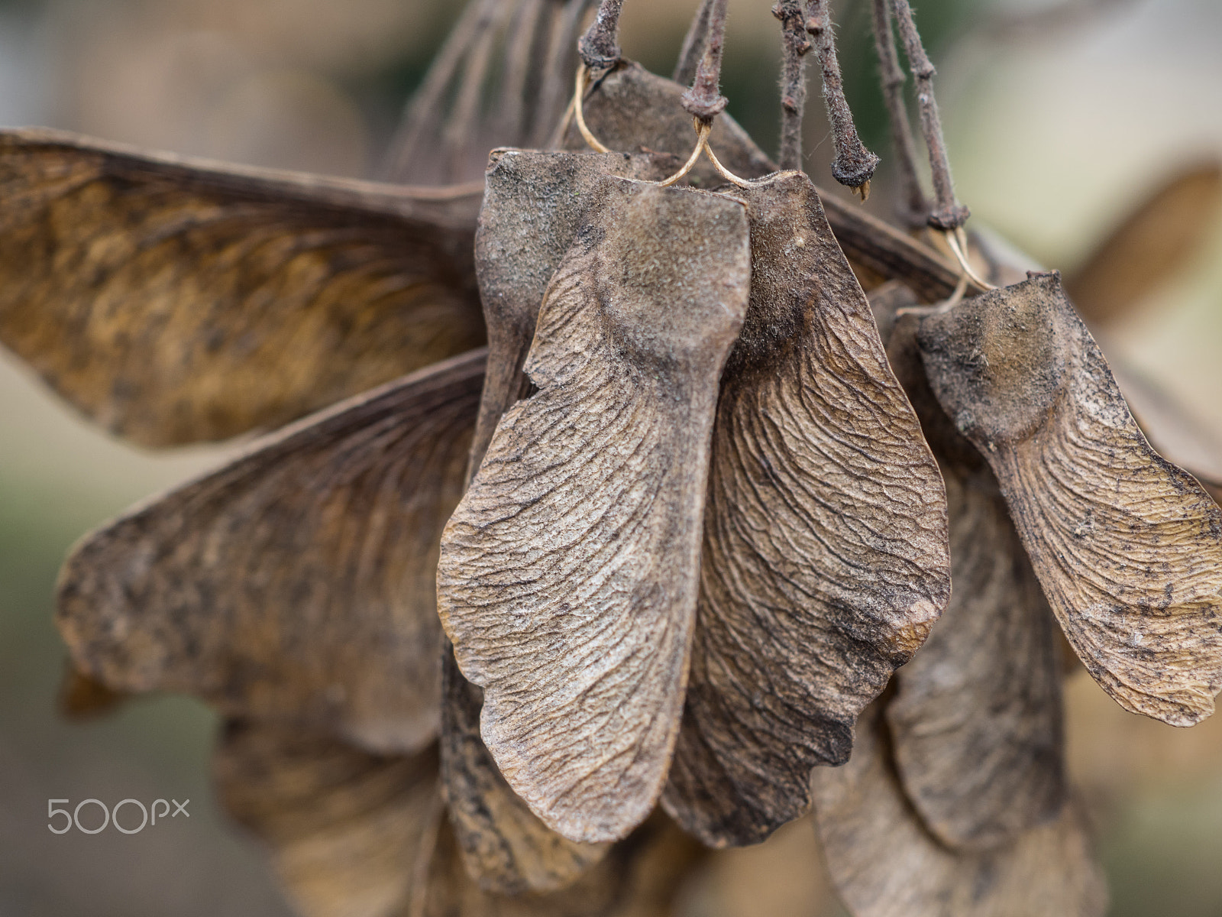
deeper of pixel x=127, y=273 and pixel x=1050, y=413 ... pixel x=127, y=273
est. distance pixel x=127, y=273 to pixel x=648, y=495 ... 2 inches
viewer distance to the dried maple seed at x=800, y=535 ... 3 inches
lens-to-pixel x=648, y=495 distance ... 3 inches
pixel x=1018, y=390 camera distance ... 3 inches
